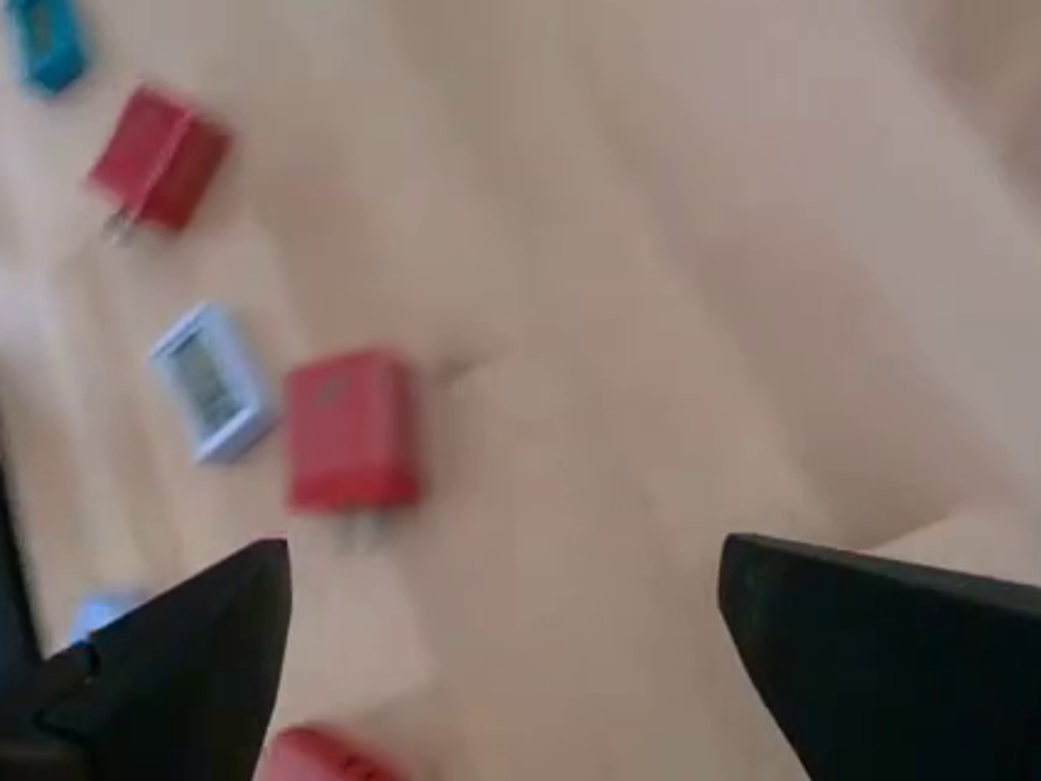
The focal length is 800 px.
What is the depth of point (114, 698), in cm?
6.3
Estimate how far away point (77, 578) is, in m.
0.373
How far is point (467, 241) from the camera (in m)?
0.311
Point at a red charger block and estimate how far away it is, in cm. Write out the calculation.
Pixel: (349, 418)
Edges: (343, 354), (357, 506)
Apparent size = √((357 − 343)² + (506 − 354)²) = 153 px
Physical size ≈ 5.6 cm
Distance from the camera = focal length × physical size / apparent size = 800 × 5.6 / 153 = 29.3 cm
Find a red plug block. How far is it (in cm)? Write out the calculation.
Pixel: (163, 155)
Edges: (126, 221), (187, 107)
Apparent size = √((187 − 126)² + (221 − 107)²) = 129 px
Physical size ≈ 5.8 cm
Distance from the camera = focal length × physical size / apparent size = 800 × 5.8 / 129 = 36.0 cm
